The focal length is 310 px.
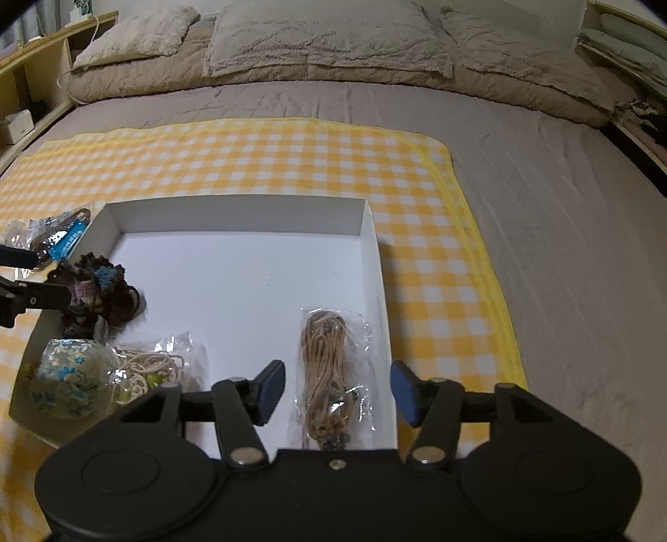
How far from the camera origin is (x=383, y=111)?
57.9cm

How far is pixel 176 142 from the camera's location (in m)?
0.461

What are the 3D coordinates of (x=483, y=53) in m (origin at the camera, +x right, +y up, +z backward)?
(0.434, 0.724, -0.669)

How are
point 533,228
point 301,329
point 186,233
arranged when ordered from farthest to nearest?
1. point 533,228
2. point 186,233
3. point 301,329

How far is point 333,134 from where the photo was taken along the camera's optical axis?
0.489 metres

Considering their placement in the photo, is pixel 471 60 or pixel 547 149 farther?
pixel 471 60

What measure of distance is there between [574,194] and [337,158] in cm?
47.5

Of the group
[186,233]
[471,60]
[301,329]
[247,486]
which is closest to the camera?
[247,486]

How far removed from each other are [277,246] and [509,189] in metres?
0.391

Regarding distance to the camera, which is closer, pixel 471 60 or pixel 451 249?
pixel 451 249

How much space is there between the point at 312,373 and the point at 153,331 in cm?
15.7

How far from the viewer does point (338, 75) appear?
692 mm

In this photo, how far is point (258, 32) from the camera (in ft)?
2.002

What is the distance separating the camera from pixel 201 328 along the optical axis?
0.846 ft

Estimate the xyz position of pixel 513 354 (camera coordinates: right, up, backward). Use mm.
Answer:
(169, -64, -267)

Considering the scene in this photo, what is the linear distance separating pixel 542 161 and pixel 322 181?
19.69 inches

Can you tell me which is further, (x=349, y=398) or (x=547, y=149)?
(x=547, y=149)

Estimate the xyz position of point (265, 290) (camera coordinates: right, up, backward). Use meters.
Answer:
(-0.072, -0.001, -0.288)

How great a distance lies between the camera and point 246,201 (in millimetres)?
306

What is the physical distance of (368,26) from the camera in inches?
25.56

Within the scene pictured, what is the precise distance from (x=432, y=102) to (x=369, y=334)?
2.211ft

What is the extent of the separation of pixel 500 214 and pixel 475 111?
446 mm

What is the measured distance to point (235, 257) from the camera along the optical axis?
0.309 meters
